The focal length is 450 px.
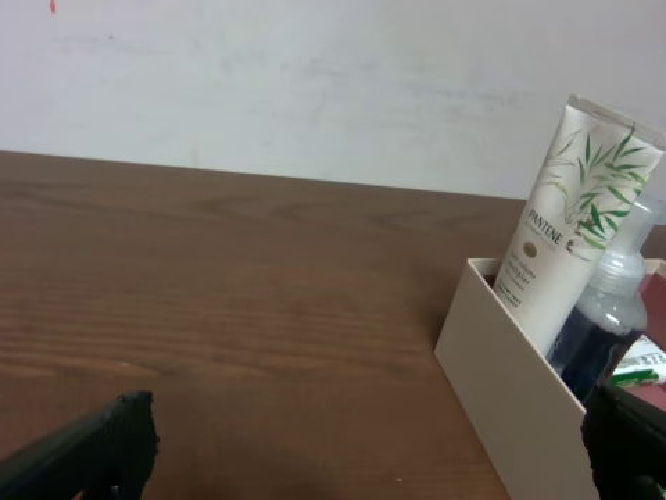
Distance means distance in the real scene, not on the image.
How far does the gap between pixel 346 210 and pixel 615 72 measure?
41.3cm

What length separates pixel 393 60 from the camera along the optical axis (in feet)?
1.78

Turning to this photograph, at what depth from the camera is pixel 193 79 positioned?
1.753ft

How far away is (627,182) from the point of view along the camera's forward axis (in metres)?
0.21

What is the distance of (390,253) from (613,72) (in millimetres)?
411

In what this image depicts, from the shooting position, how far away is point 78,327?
1.109 ft

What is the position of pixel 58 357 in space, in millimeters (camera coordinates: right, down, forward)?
(-183, 72, 312)

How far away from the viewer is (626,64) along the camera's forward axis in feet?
1.90

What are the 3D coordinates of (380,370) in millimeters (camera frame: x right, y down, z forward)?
(37, 91, 339)

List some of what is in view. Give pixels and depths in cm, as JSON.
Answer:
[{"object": "tall tube", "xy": [566, 209], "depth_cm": 24.0}]

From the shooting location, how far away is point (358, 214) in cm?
55.2

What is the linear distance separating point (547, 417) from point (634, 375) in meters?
0.17

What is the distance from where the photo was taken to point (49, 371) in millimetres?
302

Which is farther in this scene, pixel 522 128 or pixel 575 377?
pixel 522 128

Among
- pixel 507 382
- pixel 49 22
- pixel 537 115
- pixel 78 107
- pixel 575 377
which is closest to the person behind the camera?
pixel 507 382

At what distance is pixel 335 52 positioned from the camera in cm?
53.3

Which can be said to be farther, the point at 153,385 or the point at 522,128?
the point at 522,128

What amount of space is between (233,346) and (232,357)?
0.037ft
